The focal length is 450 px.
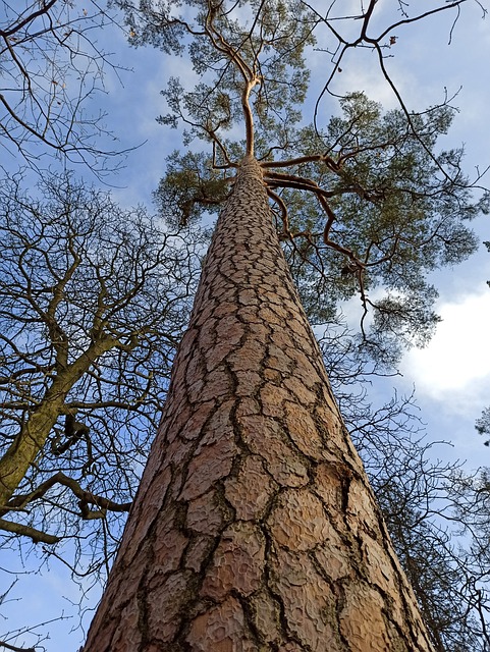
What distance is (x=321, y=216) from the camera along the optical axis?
24.8 feet

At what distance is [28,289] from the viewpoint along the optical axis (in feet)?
14.3

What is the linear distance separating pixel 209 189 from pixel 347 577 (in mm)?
7097

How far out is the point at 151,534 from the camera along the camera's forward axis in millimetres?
931

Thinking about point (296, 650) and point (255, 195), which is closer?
point (296, 650)

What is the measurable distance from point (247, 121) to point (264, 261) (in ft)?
17.2

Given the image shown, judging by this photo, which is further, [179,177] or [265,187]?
[179,177]

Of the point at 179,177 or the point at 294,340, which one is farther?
the point at 179,177

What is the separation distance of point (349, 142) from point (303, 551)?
22.7ft

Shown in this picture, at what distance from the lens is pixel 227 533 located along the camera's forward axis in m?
0.82

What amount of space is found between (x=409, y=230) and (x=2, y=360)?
5.63m

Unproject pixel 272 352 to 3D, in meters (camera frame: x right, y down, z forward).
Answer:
(0.09, 0.09, 1.44)

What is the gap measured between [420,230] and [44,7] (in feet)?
19.0

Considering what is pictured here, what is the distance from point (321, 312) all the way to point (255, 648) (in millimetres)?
6558

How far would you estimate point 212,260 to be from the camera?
2.59 m

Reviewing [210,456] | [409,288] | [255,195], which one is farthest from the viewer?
[409,288]

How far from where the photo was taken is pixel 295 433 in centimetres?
110

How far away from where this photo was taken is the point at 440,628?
103 inches

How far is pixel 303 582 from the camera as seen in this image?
2.43ft

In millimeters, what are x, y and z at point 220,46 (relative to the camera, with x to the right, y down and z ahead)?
(-415, -4745, 7660)

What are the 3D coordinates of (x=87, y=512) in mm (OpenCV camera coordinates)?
(-1303, 1542, 3725)

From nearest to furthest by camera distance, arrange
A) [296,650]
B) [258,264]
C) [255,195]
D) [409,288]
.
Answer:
[296,650], [258,264], [255,195], [409,288]

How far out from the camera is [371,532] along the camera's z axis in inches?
37.0
